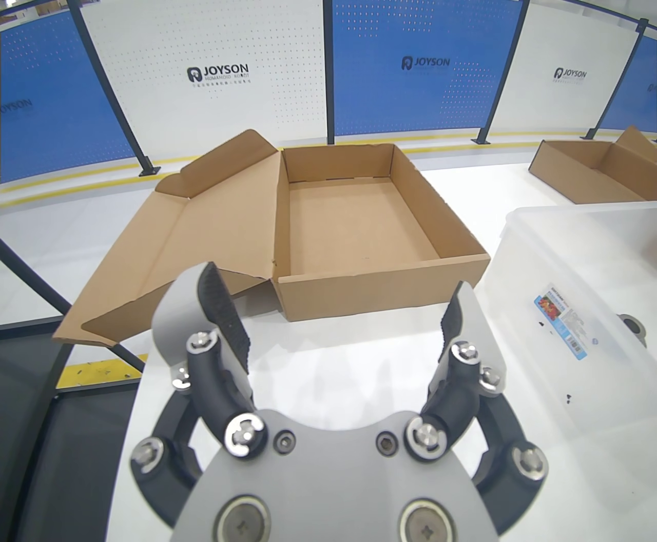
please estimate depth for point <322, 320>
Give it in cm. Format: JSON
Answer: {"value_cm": 28.1}
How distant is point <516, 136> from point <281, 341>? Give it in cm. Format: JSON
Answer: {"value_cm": 287.8}
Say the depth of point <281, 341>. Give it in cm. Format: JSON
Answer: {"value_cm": 26.6}
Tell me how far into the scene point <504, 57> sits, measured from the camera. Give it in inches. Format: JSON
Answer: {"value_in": 65.8}
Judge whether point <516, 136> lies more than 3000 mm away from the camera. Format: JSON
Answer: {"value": false}
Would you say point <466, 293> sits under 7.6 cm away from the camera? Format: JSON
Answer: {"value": false}
